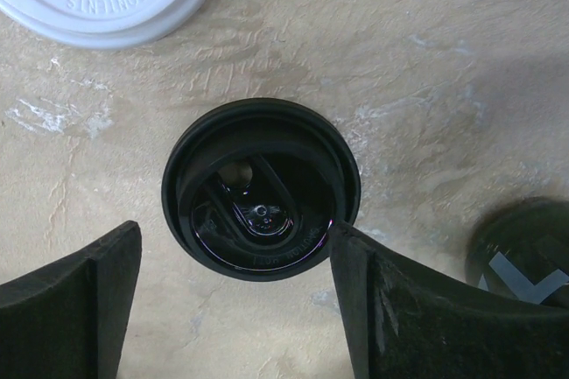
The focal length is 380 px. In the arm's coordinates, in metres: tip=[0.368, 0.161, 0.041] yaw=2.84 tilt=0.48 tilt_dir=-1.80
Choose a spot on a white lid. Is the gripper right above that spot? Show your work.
White lid: pixel (94, 10)
Where the gripper would land: (236, 213)
Error right in the picture ~ -0.043 m
Error up in the picture ~ 0.079 m
Picture right, in the arm's axes = (cos(yaw), sin(yaw)) = (cos(2.84), sin(2.84)) = (-0.955, 0.297)
Picture up, in the arm's axes = (-sin(yaw), cos(yaw)) = (-0.297, -0.955)
Move = error right * picture right + error up * picture up = -0.043 * (-0.955, 0.297) + 0.079 * (-0.297, -0.955) = (0.018, -0.088) m
Goal = tip + move = (0.368, 0.161) + (0.018, -0.088) = (0.386, 0.073) m
Distance to move = sqrt(0.018**2 + (-0.088)**2) = 0.090 m
Lined up (within 0.02 m)? 0.090 >= 0.02, so no
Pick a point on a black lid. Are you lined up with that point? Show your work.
Black lid: pixel (261, 183)
Where the gripper would land: (236, 213)
Error right in the picture ~ 0.010 m
Error up in the picture ~ 0.014 m
Picture right, in the arm's axes = (cos(yaw), sin(yaw)) = (cos(2.84), sin(2.84)) = (-0.955, 0.297)
Picture up, in the arm's axes = (-sin(yaw), cos(yaw)) = (-0.297, -0.955)
Move = error right * picture right + error up * picture up = 0.010 * (-0.955, 0.297) + 0.014 * (-0.297, -0.955) = (-0.014, -0.010) m
Goal = tip + move = (0.368, 0.161) + (-0.014, -0.010) = (0.354, 0.151) m
Distance to move = sqrt((-0.014)**2 + (-0.010)**2) = 0.017 m
Lined up (within 0.02 m)? 0.017 < 0.02, so yes
